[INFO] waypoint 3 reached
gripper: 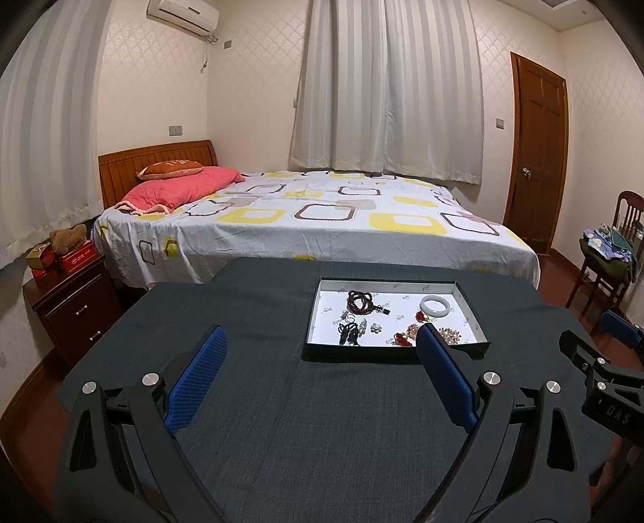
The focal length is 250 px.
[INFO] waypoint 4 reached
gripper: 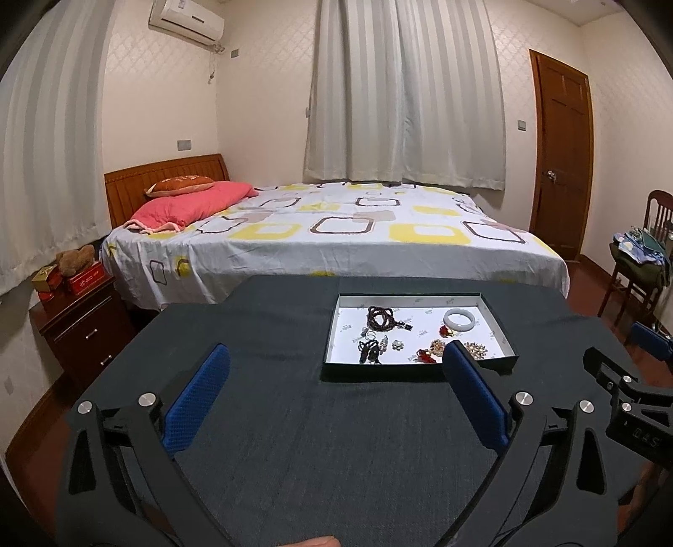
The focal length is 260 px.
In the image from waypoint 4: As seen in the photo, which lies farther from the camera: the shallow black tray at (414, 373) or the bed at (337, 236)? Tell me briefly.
The more distant is the bed.
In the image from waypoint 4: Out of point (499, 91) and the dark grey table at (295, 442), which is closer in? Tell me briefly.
The dark grey table at (295, 442), it seems.
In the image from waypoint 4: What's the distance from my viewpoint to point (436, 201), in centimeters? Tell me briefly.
137.4 cm or so.
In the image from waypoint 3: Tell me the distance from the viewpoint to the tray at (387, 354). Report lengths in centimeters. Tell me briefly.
I'd estimate 36.7 cm.
